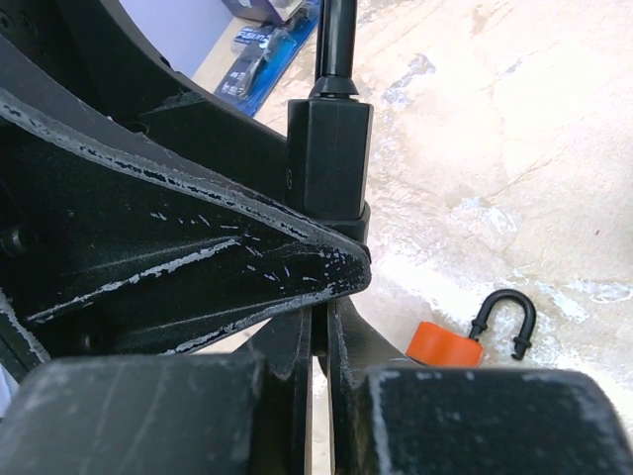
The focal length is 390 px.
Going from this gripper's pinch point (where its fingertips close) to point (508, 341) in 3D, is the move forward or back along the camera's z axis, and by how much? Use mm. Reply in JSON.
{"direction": "forward", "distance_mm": 91}

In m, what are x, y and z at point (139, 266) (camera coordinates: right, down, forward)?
(-0.043, 0.005, 0.090)

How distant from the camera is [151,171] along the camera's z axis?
0.255ft

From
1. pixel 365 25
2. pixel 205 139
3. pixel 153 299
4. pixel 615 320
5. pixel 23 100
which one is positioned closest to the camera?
pixel 23 100

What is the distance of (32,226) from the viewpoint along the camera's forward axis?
8.3 cm

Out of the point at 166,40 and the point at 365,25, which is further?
the point at 166,40

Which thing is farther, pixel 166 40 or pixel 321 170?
pixel 166 40

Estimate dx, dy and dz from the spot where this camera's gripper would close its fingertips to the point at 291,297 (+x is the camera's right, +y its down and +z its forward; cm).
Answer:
(-0.7, -0.4, -4.6)

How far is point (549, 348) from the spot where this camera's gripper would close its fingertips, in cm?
16.3

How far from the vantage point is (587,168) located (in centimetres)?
25.5

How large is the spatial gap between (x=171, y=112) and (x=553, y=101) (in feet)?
0.892

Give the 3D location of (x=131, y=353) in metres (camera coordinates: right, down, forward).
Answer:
(-0.049, 0.028, 0.099)

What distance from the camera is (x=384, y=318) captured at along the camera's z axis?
0.286 metres

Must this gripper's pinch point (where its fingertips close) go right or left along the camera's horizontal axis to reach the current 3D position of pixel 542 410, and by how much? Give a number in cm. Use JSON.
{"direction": "right", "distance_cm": 1.9}

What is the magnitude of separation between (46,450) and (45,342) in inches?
2.73

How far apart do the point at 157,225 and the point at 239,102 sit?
1.394 ft

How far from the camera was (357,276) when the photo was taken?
0.342ft

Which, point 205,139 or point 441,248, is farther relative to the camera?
point 441,248

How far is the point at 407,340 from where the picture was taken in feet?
0.890

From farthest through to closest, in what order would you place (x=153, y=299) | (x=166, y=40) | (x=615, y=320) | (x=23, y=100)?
(x=166, y=40)
(x=615, y=320)
(x=153, y=299)
(x=23, y=100)

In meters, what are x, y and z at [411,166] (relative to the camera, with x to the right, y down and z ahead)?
(0.073, -0.064, 0.323)

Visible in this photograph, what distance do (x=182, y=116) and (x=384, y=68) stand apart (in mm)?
291

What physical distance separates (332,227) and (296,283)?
0.058ft

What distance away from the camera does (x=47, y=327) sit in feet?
0.283

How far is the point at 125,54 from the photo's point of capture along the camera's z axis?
0.131 m

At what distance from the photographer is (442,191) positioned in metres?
0.301

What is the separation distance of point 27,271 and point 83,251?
11 mm
